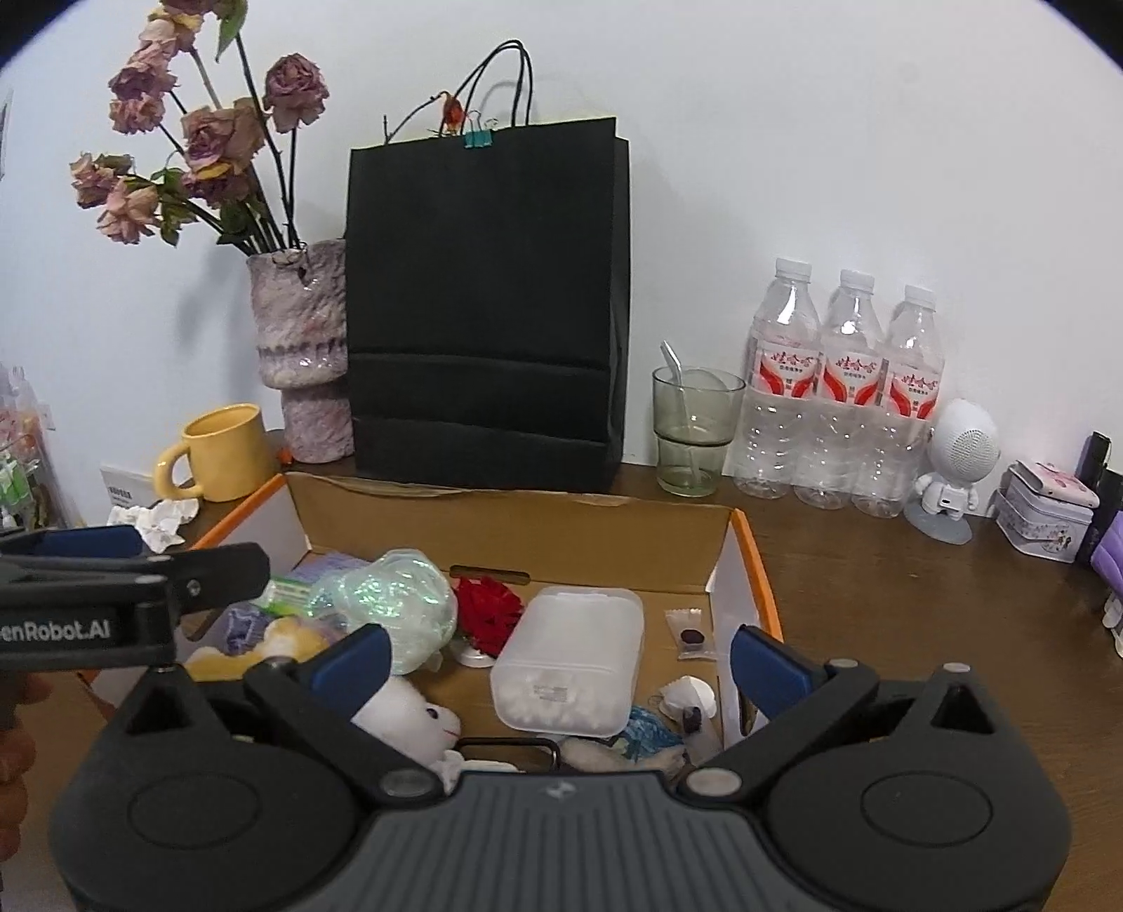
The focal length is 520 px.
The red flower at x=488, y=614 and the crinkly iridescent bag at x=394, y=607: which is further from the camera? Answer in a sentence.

Of the red flower at x=488, y=614 and the crinkly iridescent bag at x=394, y=607, the one farther from the camera is the red flower.

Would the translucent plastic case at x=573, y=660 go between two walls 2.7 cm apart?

no

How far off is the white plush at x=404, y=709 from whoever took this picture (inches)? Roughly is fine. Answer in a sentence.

Along the camera's viewing axis, the white plush at x=404, y=709 is 8 in out.

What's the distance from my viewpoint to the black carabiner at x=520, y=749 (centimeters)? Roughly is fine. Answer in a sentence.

The estimated depth of the black carabiner at x=520, y=749 from the camera is 24 cm.

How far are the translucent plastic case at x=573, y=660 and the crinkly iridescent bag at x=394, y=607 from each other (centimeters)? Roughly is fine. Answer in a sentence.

distance from the translucent plastic case at x=573, y=660 to the crinkly iridescent bag at x=394, y=607 is roughly 9 cm

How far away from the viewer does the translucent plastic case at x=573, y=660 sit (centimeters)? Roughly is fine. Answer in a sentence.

From where the picture was taken, the translucent plastic case at x=573, y=660 is about 23 cm away.

